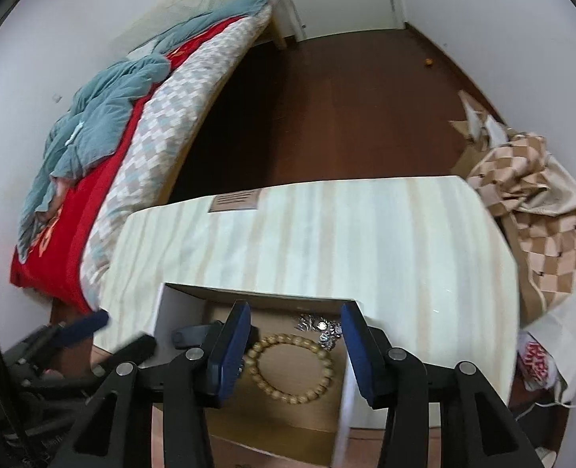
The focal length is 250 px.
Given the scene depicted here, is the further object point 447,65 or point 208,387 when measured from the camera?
point 447,65

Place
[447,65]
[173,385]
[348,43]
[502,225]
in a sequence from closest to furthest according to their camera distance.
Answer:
[173,385] < [502,225] < [447,65] < [348,43]

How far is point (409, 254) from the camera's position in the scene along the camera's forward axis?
211 millimetres

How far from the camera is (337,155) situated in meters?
0.880

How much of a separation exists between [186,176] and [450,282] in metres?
1.192

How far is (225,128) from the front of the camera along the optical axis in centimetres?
120.6

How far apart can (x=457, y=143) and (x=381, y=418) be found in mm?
965

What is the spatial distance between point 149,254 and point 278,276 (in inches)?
8.64

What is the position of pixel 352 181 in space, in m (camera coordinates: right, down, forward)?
(0.073, -0.060, 0.268)

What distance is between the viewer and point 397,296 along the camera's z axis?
0.654 feet

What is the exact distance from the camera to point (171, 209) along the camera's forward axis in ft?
1.168

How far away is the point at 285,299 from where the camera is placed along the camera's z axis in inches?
6.68

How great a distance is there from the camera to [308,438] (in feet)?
0.497

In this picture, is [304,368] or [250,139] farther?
[250,139]

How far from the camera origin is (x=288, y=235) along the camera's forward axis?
0.265m

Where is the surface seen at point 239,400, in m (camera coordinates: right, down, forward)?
(-0.050, 0.165, 0.200)

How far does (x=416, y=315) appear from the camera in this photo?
186 millimetres

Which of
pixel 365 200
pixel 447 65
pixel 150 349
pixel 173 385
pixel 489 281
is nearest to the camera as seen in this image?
pixel 173 385

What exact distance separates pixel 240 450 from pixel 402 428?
234 mm

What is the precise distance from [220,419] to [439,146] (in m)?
1.001

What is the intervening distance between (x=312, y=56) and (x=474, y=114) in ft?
4.262

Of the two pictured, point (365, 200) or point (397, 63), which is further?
point (397, 63)

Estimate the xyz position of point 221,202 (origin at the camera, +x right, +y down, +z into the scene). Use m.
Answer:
(-0.089, -0.042, 0.318)
